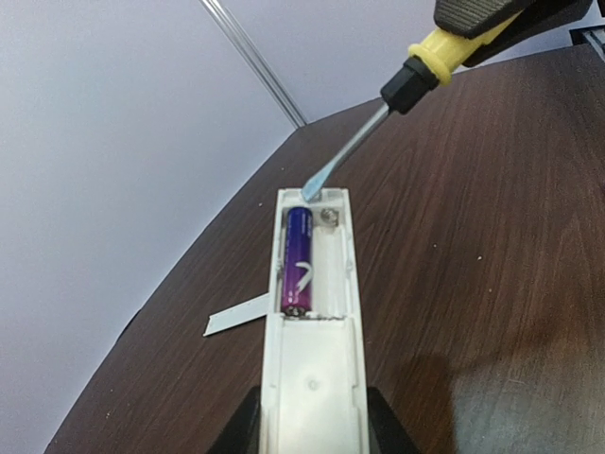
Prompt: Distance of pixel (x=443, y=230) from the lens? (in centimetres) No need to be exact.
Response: 25

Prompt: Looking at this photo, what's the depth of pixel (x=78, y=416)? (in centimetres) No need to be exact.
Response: 38

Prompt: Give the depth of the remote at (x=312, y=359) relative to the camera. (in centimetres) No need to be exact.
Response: 9

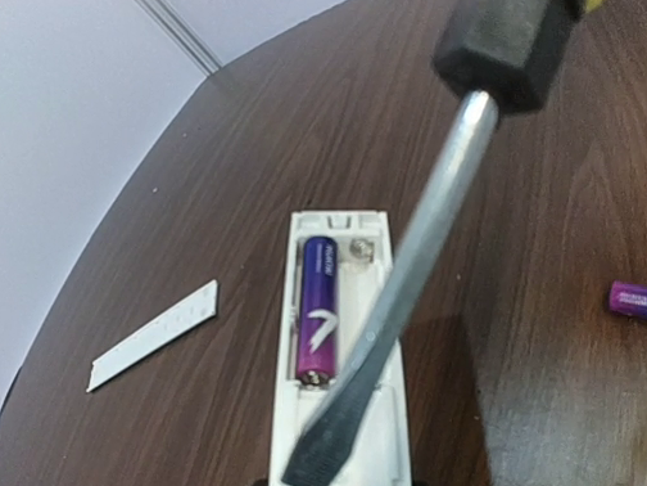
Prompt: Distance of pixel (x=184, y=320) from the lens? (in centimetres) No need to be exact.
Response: 27

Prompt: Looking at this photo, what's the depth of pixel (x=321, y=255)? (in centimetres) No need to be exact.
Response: 12

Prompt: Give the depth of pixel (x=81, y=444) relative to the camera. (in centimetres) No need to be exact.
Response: 26

